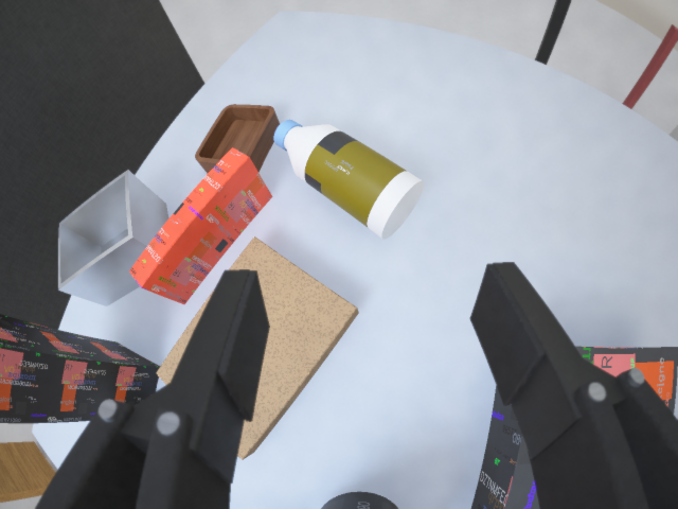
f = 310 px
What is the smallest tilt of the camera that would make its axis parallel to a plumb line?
21°.
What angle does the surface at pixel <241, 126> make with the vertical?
90°.
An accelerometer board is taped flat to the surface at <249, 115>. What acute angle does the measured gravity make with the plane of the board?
1°.
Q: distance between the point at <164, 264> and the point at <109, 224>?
14.5 centimeters.
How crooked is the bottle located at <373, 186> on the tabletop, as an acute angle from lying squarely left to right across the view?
42°.
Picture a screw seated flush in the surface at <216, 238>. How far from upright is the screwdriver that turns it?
90°.
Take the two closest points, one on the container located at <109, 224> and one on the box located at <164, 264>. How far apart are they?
1.5 centimeters.
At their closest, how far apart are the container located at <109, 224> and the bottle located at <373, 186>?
14.4 centimeters.
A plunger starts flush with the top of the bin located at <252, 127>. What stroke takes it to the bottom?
2.2 centimeters.
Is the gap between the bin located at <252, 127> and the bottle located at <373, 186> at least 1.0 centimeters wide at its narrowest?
Yes.
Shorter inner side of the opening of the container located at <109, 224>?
7.4 centimeters.
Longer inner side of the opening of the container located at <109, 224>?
10.3 centimeters.
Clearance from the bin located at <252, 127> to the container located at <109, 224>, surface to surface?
6.0 centimeters.
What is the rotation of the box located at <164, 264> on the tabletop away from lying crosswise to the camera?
53°.
